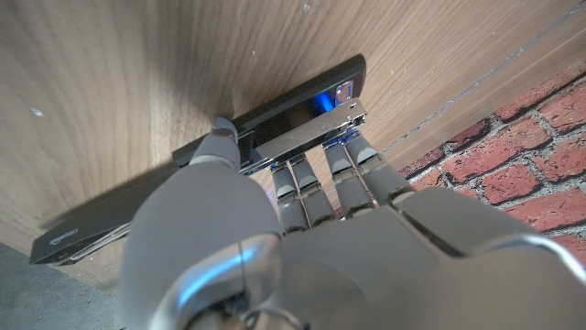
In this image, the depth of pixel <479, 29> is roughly 16 centimeters.
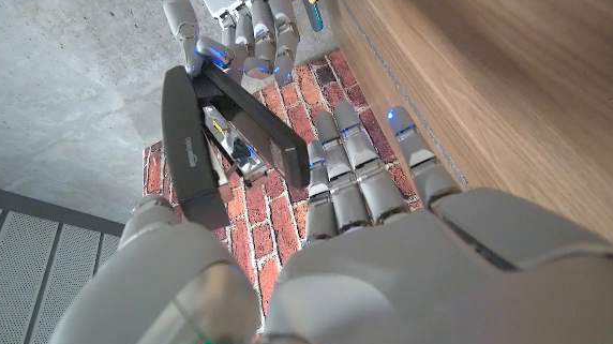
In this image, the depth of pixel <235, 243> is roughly 69 centimeters.
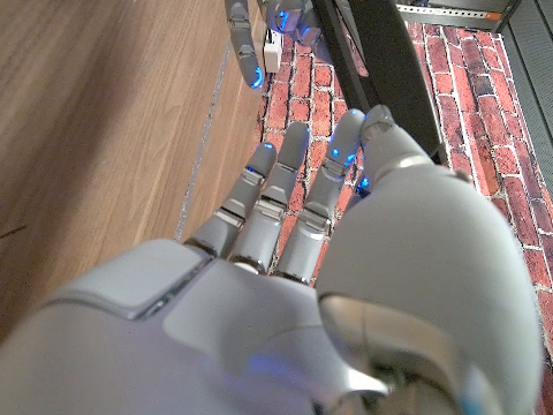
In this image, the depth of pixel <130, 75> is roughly 28 centimeters.
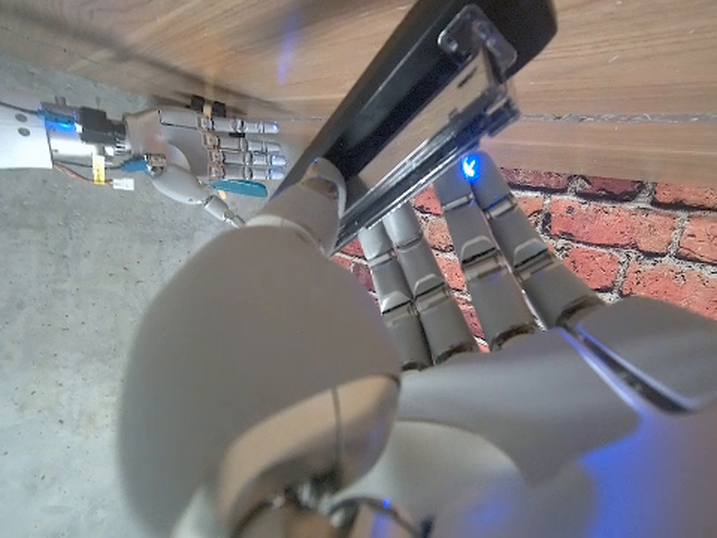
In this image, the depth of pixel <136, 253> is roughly 89 centimeters.
